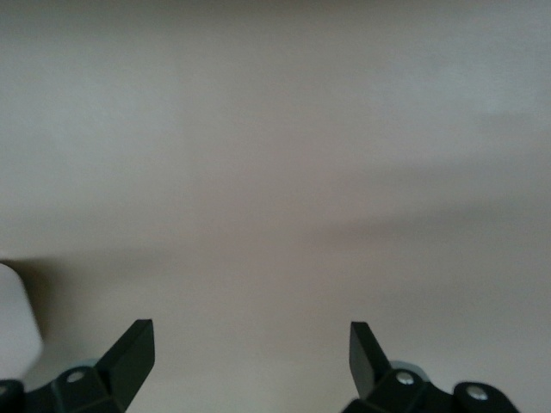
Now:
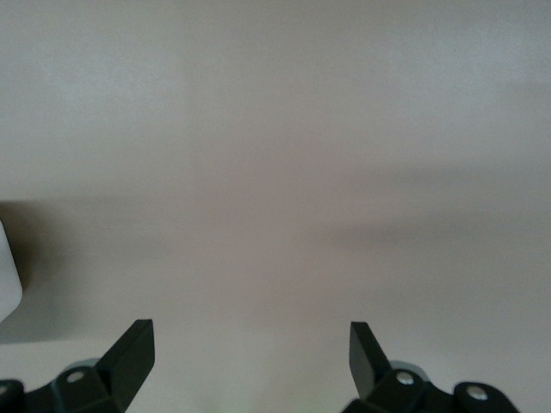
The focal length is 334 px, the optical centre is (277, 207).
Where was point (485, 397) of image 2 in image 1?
on the gripper
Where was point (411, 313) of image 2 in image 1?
[412, 327]
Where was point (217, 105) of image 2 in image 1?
[211, 152]
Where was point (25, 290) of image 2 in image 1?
[44, 339]
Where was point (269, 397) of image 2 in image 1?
out of view
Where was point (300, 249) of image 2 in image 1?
[300, 277]
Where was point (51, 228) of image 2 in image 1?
[65, 278]
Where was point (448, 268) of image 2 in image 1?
[441, 281]
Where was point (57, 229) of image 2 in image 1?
[71, 279]
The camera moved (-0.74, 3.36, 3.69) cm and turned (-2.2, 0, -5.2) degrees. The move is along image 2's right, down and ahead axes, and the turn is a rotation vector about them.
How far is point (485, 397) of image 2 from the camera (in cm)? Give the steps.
In image 1: it moves with the camera, so can't triangulate
Depth ~ 9.3 cm
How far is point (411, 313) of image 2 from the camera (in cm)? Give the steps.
In image 1: (412, 327)
Lens distortion: small
Without the rotation = (412, 327) rotated by (2.2, 0, 5.2) degrees = (399, 324)
Shift in x = 399 - 411 = -12 px
Pixels from centre = 399 - 277 = 122 px
Depth = (focal length * move right - pixels from centre * move ahead) / shift = (334 * (-0.74) - 122 * 3.69) / (-12) = (-247.16 - 450.18) / (-12) = -697.34 / (-12) = 58.1 cm
